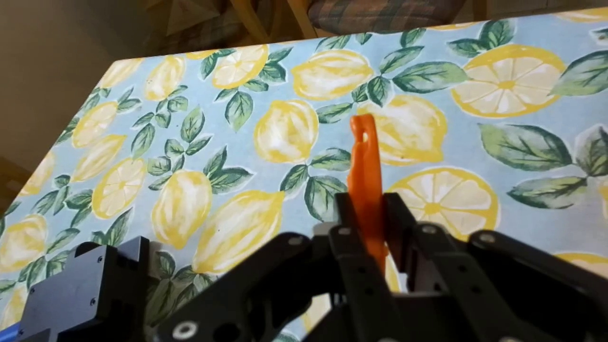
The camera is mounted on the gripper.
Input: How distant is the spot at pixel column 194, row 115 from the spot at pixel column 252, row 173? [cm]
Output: 13.3 centimeters.
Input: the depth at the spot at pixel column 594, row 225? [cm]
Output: 20.0 centimeters.
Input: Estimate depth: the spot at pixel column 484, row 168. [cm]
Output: 24.4 centimeters.
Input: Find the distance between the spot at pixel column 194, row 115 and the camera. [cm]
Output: 40.6 centimeters.
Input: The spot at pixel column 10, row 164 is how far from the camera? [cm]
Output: 91.9 centimeters.
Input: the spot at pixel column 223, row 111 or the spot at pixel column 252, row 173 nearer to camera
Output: The spot at pixel column 252, row 173.
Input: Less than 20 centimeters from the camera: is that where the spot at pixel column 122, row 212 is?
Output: No.
